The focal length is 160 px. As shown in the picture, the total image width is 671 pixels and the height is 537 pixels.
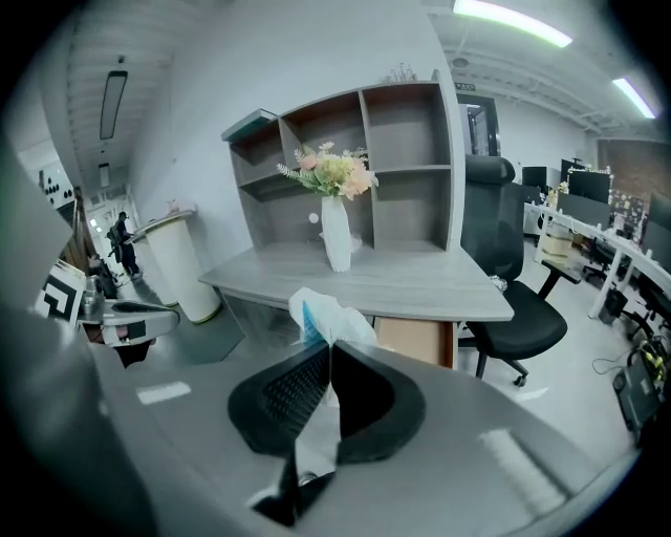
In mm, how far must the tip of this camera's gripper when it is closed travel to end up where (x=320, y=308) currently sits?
22

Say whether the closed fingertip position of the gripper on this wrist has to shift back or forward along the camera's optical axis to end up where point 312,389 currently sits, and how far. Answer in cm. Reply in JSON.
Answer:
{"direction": "back", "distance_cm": 2.3}

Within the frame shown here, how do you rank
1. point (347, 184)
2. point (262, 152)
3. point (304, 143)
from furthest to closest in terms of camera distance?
point (262, 152) → point (304, 143) → point (347, 184)

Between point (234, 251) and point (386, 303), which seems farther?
point (234, 251)

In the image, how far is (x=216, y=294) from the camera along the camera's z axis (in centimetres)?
119.4

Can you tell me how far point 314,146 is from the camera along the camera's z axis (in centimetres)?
61.4

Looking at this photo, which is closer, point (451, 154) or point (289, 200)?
point (451, 154)

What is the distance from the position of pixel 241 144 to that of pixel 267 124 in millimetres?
221

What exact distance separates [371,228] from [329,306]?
64.7cm

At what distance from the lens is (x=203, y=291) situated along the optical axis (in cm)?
103.5

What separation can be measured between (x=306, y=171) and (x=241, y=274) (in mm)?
459

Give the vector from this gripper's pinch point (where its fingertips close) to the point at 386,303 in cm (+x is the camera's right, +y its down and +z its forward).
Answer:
(12.4, 3.3, 22.6)

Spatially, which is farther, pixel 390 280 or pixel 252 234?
pixel 252 234

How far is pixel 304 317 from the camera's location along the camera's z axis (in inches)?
4.32

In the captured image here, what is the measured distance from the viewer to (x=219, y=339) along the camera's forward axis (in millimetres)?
856

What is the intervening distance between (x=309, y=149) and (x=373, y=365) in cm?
44.8

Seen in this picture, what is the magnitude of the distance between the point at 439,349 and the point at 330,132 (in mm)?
870

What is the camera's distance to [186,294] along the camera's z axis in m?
0.93

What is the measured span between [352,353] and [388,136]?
73.3 cm

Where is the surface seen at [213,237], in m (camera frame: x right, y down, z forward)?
(-1.032, -0.230, 1.177)

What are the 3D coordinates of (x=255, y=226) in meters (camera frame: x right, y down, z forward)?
(-0.431, -0.212, 0.821)

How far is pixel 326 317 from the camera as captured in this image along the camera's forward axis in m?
0.11

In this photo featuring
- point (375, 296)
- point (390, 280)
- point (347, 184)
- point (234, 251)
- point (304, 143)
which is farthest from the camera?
point (234, 251)

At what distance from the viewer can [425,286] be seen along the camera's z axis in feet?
1.18

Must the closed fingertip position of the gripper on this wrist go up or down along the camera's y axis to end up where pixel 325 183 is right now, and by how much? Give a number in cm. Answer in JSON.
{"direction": "up", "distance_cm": 24.7}

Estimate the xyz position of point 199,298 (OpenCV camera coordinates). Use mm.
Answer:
(-1024, 264, 1001)

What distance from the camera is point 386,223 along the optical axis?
67.4 cm
